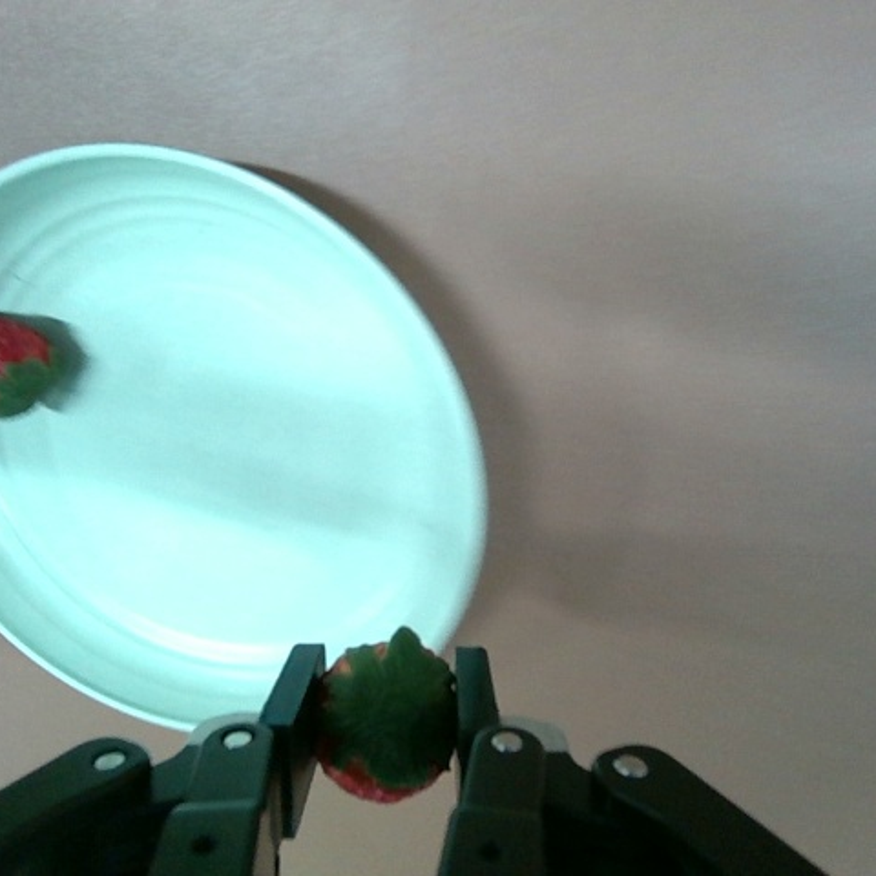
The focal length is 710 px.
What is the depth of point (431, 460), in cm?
21.8
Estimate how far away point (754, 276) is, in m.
0.194
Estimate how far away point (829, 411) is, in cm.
20.3
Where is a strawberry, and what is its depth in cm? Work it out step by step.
Pixel: (387, 718)
Endpoints: (387, 641), (387, 803)
Size in the image = 803 - 641 = 162 px
Physical size: about 3.0 cm
Depth = focal length * physical size / size in the image = 710 * 3.0 / 162 = 13.1 cm
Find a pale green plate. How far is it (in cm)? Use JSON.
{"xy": [208, 495], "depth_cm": 24.4}
